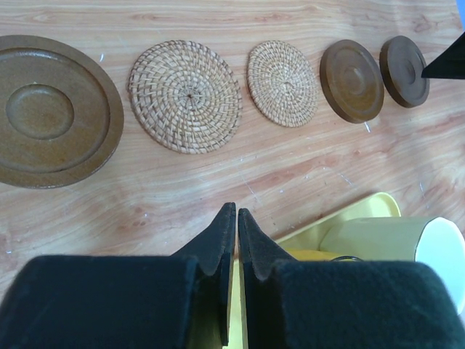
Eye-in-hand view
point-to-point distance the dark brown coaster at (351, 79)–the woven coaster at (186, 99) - 9 inches.
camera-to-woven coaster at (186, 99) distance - 10 inches.
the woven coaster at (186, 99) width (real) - 4 inches.
